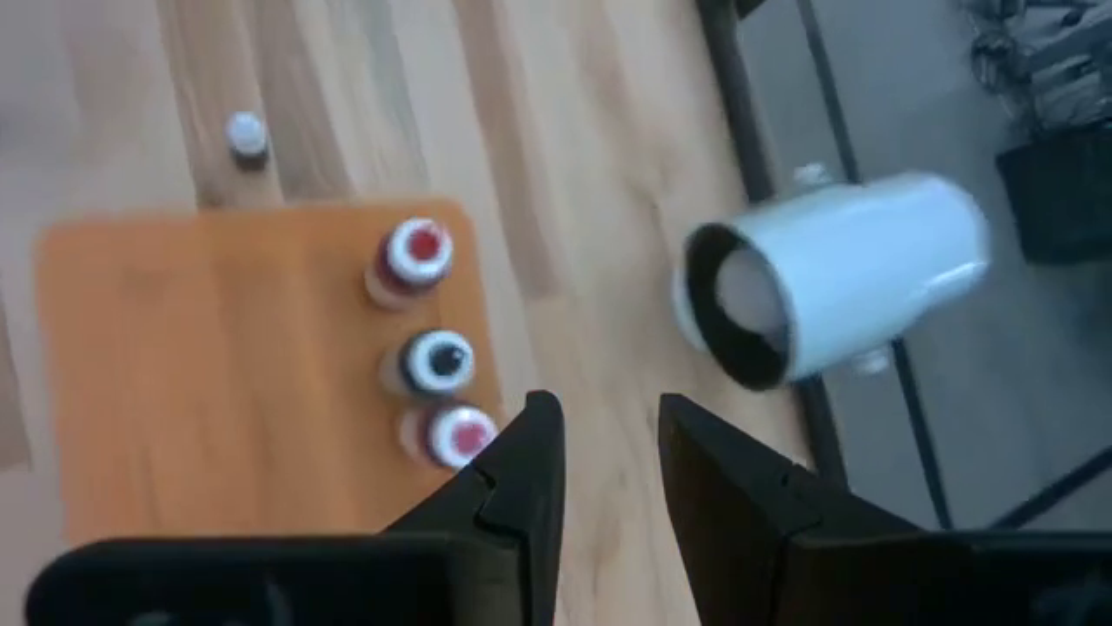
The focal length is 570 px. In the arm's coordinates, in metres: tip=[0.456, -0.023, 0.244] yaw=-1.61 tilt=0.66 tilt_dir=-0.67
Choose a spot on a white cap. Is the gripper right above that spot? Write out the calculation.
White cap: pixel (461, 428)
Spot straight below the gripper: (417, 409)
Gap right in the picture ≈ 0.012 m
Gap up in the picture ≈ -0.009 m
Picture right, in the arm's axes = (cos(yaw), sin(yaw)) = (cos(-1.61), sin(-1.61)) = (-0.039, -0.999)
Picture up, in the arm's axes = (-sin(yaw), cos(yaw)) = (0.999, -0.039)
Move = gap right × picture right + gap up × picture up = 0.012 × (-0.039, -0.999) + (-0.009) × (0.999, -0.039) = (-0.009, -0.012) m
New position = tip + move = (0.456, -0.023) + (-0.009, -0.012) = (0.447, -0.035) m
Length of the move = √((-0.009)² + (-0.012)²) = 0.015 m
Lined up (within 0.02 m)? 0.015 < 0.02, so yes
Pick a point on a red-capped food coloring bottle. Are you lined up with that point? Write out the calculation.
Red-capped food coloring bottle: pixel (410, 266)
Spot straight below the gripper: (417, 409)
Gap right in the picture ≈ -0.013 m
Gap up in the picture ≈ 0.065 m
Picture right, in the arm's axes = (cos(yaw), sin(yaw)) = (cos(-1.61), sin(-1.61)) = (-0.039, -0.999)
Picture up, in the arm's axes = (-sin(yaw), cos(yaw)) = (0.999, -0.039)
Move = gap right × picture right + gap up × picture up = -0.013 × (-0.039, -0.999) + 0.065 × (0.999, -0.039) = (0.065, 0.010) m
New position = tip + move = (0.456, -0.023) + (0.065, 0.010) = (0.521, -0.013) m
Length of the move = √(0.065² + 0.010²) = 0.066 m
Lined up (within 0.02 m)? 0.066 ≥ 0.02, so no
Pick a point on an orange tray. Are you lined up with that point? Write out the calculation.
Orange tray: pixel (218, 331)
Spot straight below the gripper: (417, 409)
Gap right in the picture ≈ -0.098 m
Gap up in the picture ≈ 0.041 m
Picture right, in the arm's axes = (cos(yaw), sin(yaw)) = (cos(-1.61), sin(-1.61)) = (-0.039, -0.999)
Picture up, in the arm's axes = (-sin(yaw), cos(yaw)) = (0.999, -0.039)
Move = gap right × picture right + gap up × picture up = -0.098 × (-0.039, -0.999) + 0.041 × (0.999, -0.039) = (0.045, 0.096) m
New position = tip + move = (0.456, -0.023) + (0.045, 0.096) = (0.501, 0.073) m
Length of the move = √(0.045² + 0.096²) = 0.106 m
Lined up (within 0.02 m)? 0.106 ≥ 0.02, so no
